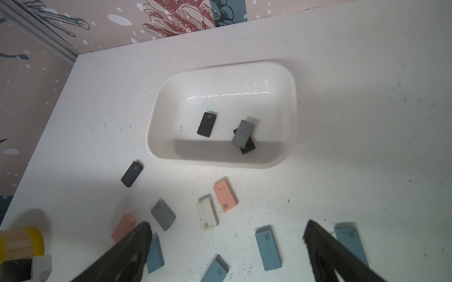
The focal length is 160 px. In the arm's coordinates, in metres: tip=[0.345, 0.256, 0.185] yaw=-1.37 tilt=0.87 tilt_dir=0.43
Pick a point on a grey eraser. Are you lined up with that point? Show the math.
Grey eraser: at (242, 134)
Going straight down, the gripper lands at: (255, 215)
Error right in the image ≈ -0.012 m
Error up in the image ≈ 0.123 m
Image right, in the arm's axes = (cos(yaw), sin(yaw)) = (cos(-1.37), sin(-1.37)) = (0.199, -0.980)
Image up, in the arm's axes = (-sin(yaw), cos(yaw)) = (0.980, 0.199)
Move = error right × image right + error up × image up = -0.012 × (0.199, -0.980) + 0.123 × (0.980, 0.199) = (0.118, 0.036) m
Target = tip + move = (0.345, 0.256) + (0.118, 0.036) = (0.463, 0.292) m
Length of the move = √(0.118² + 0.036²) = 0.123 m
Lined up (within 0.02 m)? 0.123 ≥ 0.02, so no
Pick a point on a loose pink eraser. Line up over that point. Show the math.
Loose pink eraser: at (225, 195)
Going straight down, the gripper lands at: (255, 215)
Error right in the image ≈ -0.046 m
Error up in the image ≈ 0.029 m
Image right, in the arm's axes = (cos(yaw), sin(yaw)) = (cos(-1.37), sin(-1.37)) = (0.199, -0.980)
Image up, in the arm's axes = (-sin(yaw), cos(yaw)) = (0.980, 0.199)
Move = error right × image right + error up × image up = -0.046 × (0.199, -0.980) + 0.029 × (0.980, 0.199) = (0.019, 0.051) m
Target = tip + move = (0.345, 0.256) + (0.019, 0.051) = (0.364, 0.307) m
Length of the move = √(0.019² + 0.051²) = 0.054 m
Already lined up (within 0.02 m)? 0.054 ≥ 0.02, so no
